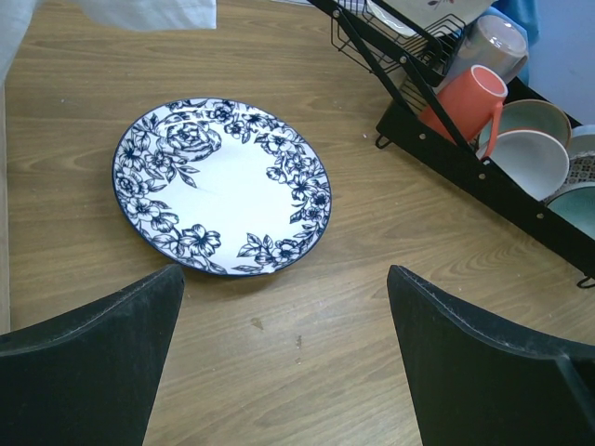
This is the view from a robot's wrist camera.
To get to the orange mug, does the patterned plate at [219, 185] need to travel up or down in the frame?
up
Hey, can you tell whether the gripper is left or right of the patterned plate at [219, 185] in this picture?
right
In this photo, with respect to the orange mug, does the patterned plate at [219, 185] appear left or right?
left
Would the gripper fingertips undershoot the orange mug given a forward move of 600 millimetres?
no
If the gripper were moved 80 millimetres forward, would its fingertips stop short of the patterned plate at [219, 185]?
yes
